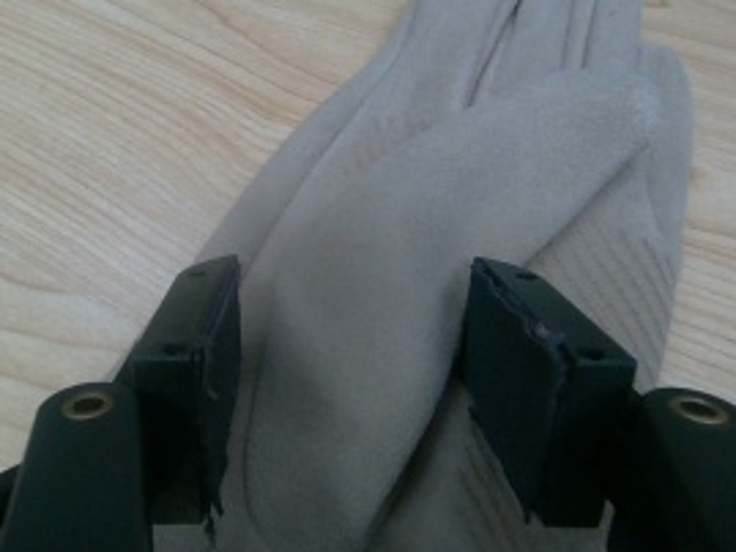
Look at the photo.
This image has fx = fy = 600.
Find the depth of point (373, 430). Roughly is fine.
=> 86mm.
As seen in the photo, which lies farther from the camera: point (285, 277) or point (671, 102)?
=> Point (671, 102).
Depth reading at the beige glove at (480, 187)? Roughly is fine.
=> 102mm.
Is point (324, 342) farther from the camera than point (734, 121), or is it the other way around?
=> Point (734, 121).
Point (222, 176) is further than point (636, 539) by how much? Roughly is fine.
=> 69mm.
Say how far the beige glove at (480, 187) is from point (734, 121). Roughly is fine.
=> 93mm.
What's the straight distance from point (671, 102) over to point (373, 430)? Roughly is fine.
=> 111mm.
